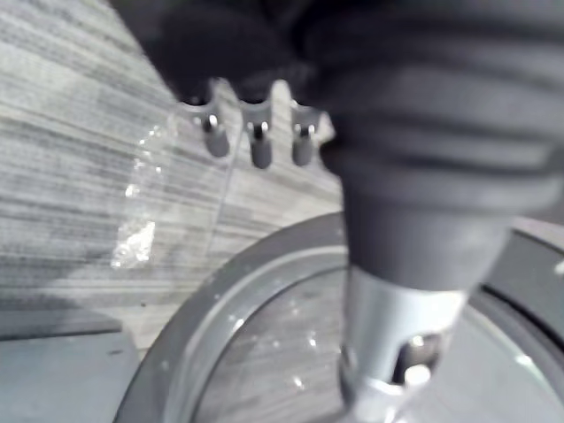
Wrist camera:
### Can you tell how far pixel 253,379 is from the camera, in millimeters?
161 millimeters.

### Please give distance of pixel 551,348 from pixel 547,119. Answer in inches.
6.6 inches.

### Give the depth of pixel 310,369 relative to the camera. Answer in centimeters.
16.8 centimeters.

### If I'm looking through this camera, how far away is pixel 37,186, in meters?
0.365 meters.

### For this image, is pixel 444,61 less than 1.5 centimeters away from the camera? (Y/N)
N.

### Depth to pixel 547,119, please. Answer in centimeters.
3.7 centimeters.

